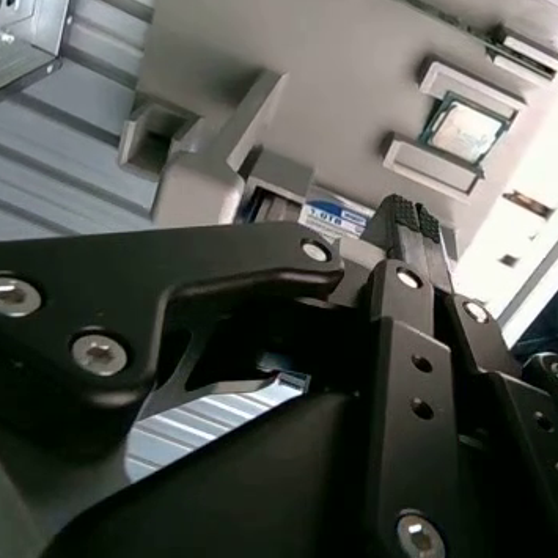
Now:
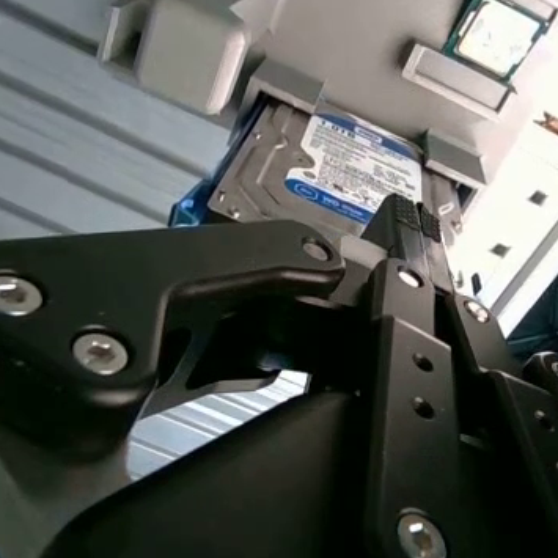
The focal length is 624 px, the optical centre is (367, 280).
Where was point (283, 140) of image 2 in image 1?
hidden
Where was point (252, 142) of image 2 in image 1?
hidden
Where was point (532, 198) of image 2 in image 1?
[503, 261]
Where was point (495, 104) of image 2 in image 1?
[466, 188]
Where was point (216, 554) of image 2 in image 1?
on the gripper
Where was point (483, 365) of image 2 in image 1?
on the gripper
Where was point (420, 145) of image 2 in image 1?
hidden
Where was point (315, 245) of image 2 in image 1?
on the gripper
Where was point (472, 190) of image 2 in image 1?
hidden
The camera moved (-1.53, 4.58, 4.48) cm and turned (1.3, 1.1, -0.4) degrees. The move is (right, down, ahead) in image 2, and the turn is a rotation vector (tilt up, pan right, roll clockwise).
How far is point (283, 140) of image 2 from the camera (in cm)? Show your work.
In image 1: hidden, so can't triangulate
Estimated depth ~ 26.4 cm
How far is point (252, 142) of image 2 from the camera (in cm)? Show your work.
In image 1: hidden, so can't triangulate
Estimated depth ~ 25.0 cm
